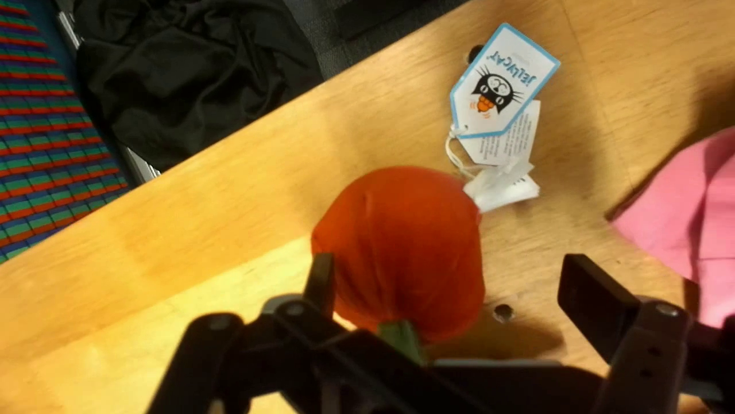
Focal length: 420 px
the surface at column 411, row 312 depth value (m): 0.16
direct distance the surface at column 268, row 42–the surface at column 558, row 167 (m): 0.99
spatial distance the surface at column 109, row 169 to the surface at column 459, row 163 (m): 1.06
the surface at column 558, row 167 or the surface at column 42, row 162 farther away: surface at column 42, row 162
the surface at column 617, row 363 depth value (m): 0.09
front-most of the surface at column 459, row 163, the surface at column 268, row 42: surface at column 459, row 163
